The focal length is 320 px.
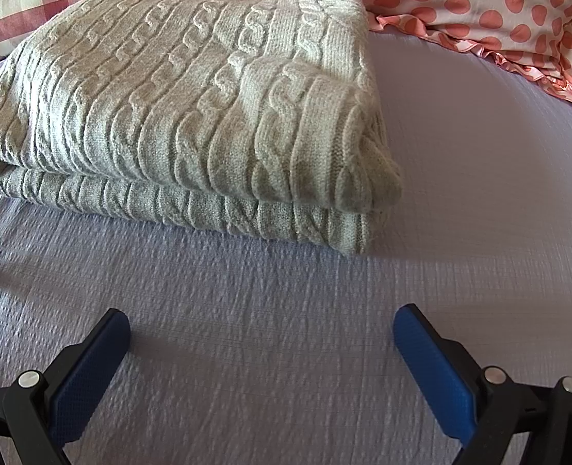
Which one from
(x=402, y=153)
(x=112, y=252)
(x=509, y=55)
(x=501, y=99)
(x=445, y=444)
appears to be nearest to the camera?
(x=445, y=444)

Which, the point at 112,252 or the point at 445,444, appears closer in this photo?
the point at 445,444

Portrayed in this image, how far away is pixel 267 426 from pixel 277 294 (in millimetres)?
49

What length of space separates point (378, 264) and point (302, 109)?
70mm

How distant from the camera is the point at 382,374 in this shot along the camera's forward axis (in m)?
0.10

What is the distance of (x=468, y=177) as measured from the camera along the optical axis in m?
0.16

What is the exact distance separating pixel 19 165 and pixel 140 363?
0.11m

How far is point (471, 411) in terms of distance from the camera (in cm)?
5.9

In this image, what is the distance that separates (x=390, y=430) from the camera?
0.09 meters

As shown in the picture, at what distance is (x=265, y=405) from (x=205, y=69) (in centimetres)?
13.1

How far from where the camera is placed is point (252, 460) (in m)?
0.09

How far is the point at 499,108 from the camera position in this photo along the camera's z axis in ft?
0.68

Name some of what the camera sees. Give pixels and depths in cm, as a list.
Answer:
- lilac bedspread (495, 193): 15.5 cm

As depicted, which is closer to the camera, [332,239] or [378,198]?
[378,198]

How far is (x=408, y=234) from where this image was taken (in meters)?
0.14

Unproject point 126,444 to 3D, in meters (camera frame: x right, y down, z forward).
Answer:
(-0.055, 0.077, 0.084)

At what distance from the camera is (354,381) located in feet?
0.34

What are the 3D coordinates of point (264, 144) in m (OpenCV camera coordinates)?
(-0.006, -0.027, 0.095)
